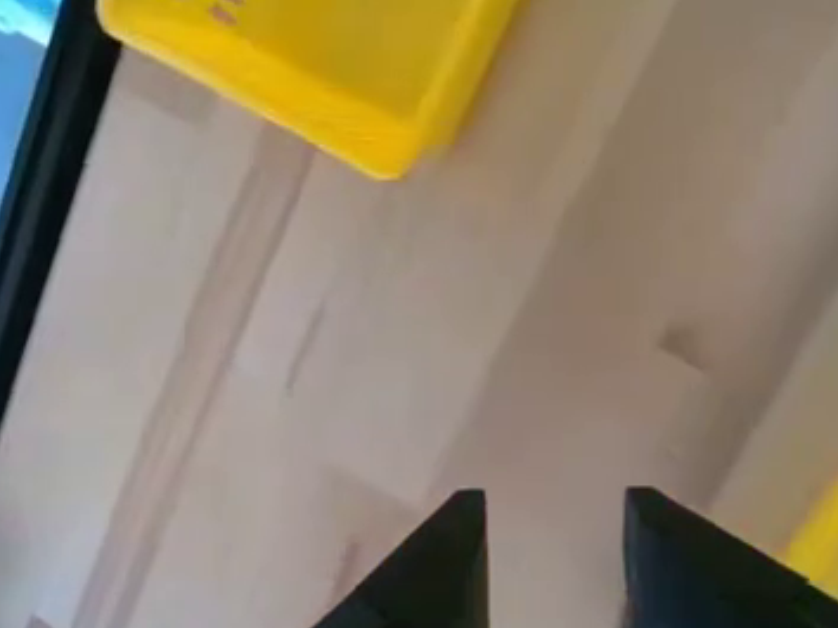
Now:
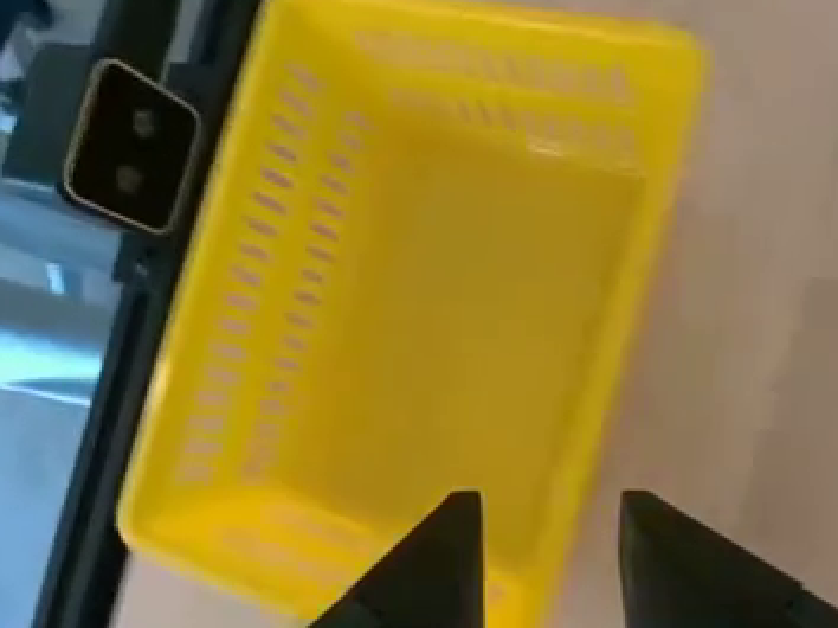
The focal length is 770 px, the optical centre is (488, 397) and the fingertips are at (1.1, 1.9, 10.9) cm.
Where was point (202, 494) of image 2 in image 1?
[173, 6]
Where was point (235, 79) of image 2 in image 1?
out of view
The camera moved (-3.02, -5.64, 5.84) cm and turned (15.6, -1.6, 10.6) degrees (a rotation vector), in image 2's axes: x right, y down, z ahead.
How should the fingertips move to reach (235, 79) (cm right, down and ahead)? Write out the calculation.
In image 1: out of view, so can't triangulate
Depth ~ 25.1 cm
Right of the camera = (x - centre x) * depth / focal length = (235 - 488) * 25.1 / 770 = -8.2 cm
Down from the camera = (y - centre y) * depth / focal length = (79 - 397) * 25.1 / 770 = -10.4 cm
From the fingertips = (right, down, depth) - fingertips = (-8.2, -10.4, 25.1) - (1.1, 1.9, 10.9) = (-9.3, -12.3, 14.2) cm
Between the fingers? no
